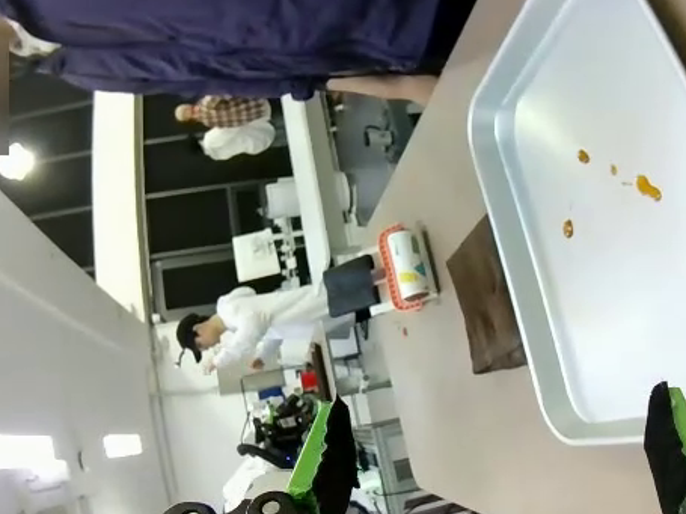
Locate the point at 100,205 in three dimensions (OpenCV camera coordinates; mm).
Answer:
(-2404, -493, 5077)

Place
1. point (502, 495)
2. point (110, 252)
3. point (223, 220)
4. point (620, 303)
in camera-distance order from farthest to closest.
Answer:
1. point (223, 220)
2. point (110, 252)
3. point (502, 495)
4. point (620, 303)

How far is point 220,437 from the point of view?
5.277 metres

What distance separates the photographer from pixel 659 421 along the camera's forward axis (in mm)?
110

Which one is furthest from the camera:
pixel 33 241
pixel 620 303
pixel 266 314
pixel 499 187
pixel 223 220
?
pixel 223 220

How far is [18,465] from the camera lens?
233.1cm

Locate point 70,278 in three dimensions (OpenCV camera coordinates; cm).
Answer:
(-197.9, 15.7, 366.1)

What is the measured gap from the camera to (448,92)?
66.2 centimetres

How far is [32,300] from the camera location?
116.90 inches

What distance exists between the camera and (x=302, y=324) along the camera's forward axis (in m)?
2.615

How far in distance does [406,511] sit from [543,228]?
85.66 inches

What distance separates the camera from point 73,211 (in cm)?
504.4

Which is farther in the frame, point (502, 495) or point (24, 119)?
point (24, 119)

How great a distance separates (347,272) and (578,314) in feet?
1.453

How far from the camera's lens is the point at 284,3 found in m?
0.638

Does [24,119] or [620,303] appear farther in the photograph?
[24,119]

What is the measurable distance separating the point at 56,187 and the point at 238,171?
1929 millimetres

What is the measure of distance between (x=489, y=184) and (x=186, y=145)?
5.480 metres

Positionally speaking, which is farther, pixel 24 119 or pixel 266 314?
pixel 24 119

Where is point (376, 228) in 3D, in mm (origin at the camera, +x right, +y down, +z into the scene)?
(69, -60, 1149)

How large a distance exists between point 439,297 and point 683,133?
0.547 m

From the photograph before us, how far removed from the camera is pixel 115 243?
5047 millimetres

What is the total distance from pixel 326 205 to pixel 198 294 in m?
3.778
